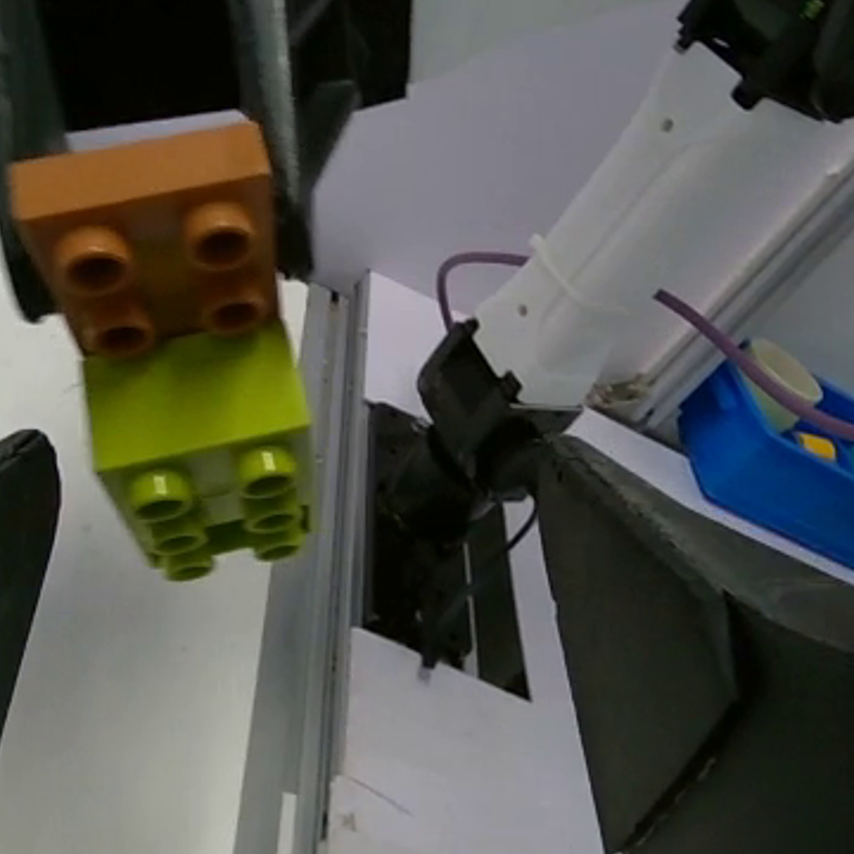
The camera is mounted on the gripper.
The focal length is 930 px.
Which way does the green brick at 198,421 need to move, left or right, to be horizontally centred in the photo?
right
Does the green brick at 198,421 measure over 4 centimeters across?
no
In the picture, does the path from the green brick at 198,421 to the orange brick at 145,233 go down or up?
up
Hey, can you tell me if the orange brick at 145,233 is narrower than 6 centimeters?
yes
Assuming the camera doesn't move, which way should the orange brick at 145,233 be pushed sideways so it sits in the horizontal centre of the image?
right
